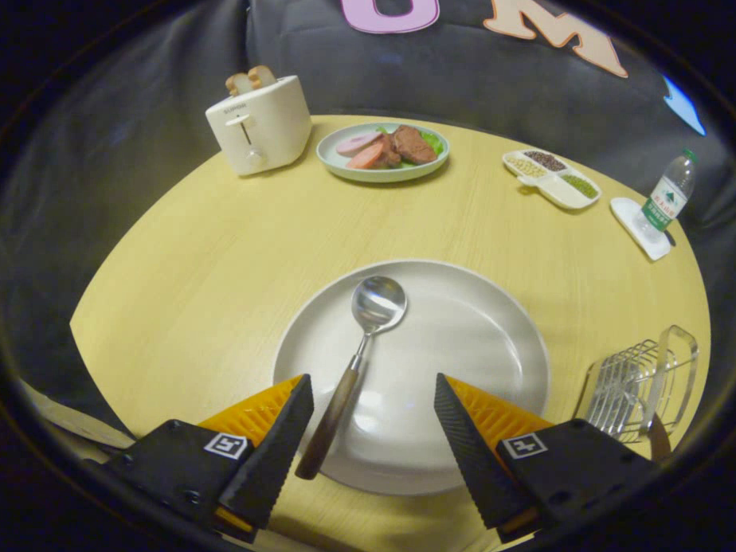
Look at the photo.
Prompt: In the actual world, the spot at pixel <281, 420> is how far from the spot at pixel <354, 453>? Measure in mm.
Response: Best guess: 109 mm.

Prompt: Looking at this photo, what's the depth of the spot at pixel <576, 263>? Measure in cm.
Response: 24.0 cm, roughly.

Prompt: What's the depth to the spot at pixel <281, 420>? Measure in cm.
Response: The camera is 8.9 cm from the spot at pixel <281, 420>.

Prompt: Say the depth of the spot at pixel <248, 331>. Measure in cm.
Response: Estimated at 24.2 cm.

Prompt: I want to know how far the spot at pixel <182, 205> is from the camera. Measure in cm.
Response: That's 41.2 cm.

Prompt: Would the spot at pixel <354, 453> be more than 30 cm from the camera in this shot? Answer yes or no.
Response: No

